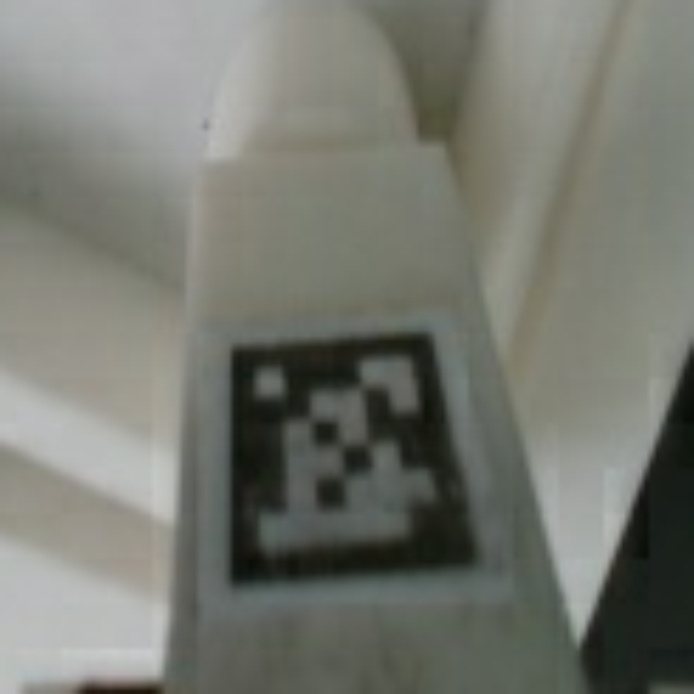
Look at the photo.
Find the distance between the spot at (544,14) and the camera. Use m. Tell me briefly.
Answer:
The spot at (544,14) appears at a camera distance of 0.116 m.
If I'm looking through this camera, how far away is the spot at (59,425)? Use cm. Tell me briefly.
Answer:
Along the camera's viewing axis, the spot at (59,425) is 12.1 cm out.
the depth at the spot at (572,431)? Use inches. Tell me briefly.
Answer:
The depth of the spot at (572,431) is 4.9 in.
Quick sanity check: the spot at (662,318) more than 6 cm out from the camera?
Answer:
yes
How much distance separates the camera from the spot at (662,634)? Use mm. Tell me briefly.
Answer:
The camera sees the spot at (662,634) at a depth of 179 mm.
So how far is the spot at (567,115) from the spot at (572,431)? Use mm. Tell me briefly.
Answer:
Measured in 3D, the distance from the spot at (567,115) to the spot at (572,431) is 26 mm.
